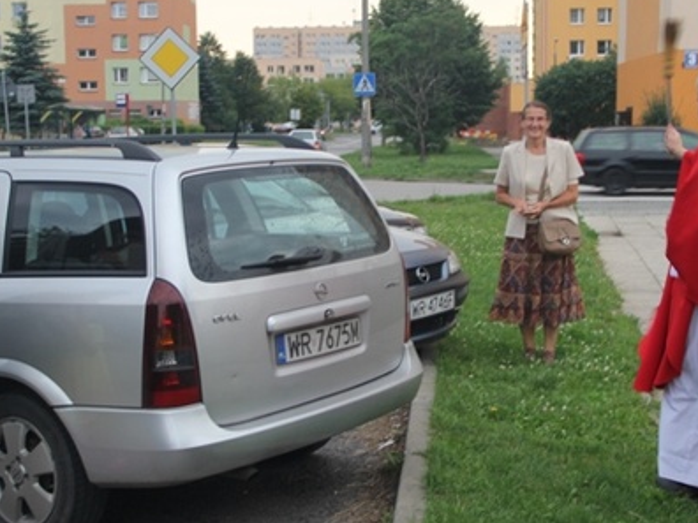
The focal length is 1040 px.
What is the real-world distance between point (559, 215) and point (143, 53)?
6.28m

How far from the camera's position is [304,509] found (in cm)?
506

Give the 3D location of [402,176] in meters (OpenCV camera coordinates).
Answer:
(1.60, -2.52, 30.88)

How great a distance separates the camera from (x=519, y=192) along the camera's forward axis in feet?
23.0

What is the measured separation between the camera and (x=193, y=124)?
7731cm

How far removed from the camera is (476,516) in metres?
4.39

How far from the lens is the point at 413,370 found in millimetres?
5137

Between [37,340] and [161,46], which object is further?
[161,46]

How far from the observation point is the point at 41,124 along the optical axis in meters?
47.5

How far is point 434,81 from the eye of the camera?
47.4 m

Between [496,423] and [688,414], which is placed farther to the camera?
[496,423]

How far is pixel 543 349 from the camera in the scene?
728 centimetres

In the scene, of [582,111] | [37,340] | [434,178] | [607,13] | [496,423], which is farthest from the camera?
[607,13]

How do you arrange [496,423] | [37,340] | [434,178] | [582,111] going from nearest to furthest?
[37,340], [496,423], [434,178], [582,111]

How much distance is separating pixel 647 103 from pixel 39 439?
122ft

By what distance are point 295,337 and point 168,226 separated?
71cm

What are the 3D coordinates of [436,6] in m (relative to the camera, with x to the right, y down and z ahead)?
(5.44, -15.94, 64.38)

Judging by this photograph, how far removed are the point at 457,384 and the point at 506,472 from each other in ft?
5.59

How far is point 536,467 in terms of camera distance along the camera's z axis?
16.4ft

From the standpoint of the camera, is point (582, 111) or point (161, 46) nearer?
point (161, 46)

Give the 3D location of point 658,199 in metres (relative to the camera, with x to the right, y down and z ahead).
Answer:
(6.58, -1.31, 21.85)

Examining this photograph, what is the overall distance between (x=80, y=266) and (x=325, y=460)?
79.4 inches

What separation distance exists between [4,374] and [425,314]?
11.4 feet
